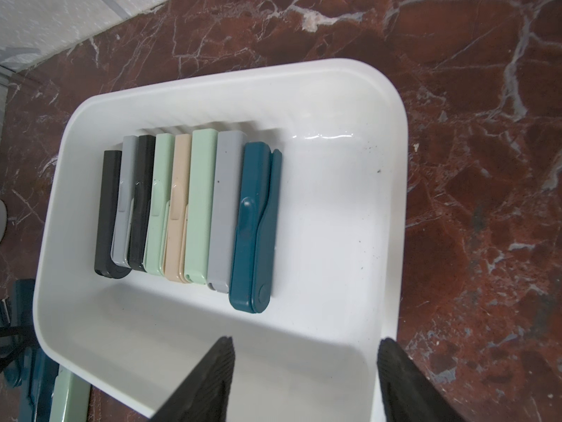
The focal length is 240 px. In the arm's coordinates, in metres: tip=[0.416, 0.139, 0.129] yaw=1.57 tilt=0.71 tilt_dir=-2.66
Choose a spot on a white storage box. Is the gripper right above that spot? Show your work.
White storage box: at (129, 331)
Spot straight below the gripper: (354, 297)
Error right in the image ≈ -0.255 m
Error up in the image ≈ -0.050 m
Image right, in the arm's axes = (cos(yaw), sin(yaw)) = (cos(1.57), sin(1.57)) = (0.001, 1.000)
Image up, in the arm's axes = (-sin(yaw), cos(yaw)) = (-1.000, 0.001)
Move = error right × image right + error up × image up = -0.255 × (0.001, 1.000) + (-0.050) × (-1.000, 0.001) = (0.050, -0.255) m
New position = tip + move = (0.416, 0.139) + (0.050, -0.255) = (0.466, -0.116) m
Length of the move = √(0.050² + (-0.255)²) = 0.260 m
Lined up (within 0.02 m)? 0.260 ≥ 0.02, so no
